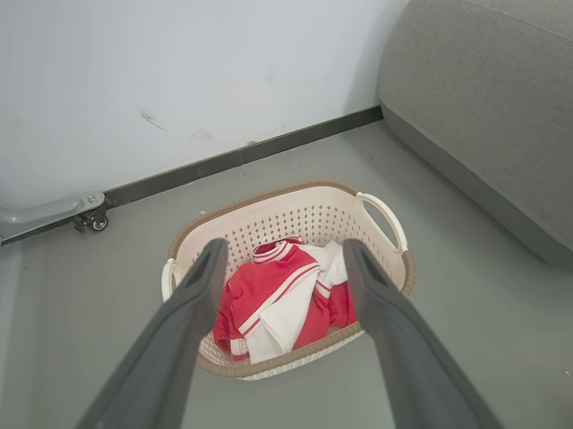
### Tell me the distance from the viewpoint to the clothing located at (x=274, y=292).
About 41.8 cm

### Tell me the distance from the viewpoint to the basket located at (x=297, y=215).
About 48.4 cm

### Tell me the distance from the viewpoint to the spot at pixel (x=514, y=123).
About 40.0 cm

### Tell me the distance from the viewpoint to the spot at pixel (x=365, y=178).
About 67.1 cm

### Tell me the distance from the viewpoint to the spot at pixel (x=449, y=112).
About 49.6 cm

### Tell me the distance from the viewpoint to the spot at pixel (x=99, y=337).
About 47.7 cm

